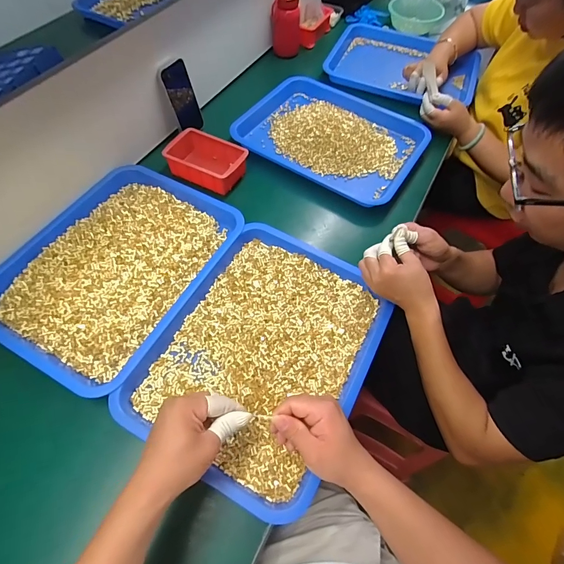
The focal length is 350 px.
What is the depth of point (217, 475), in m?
0.517
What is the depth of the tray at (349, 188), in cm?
78.7
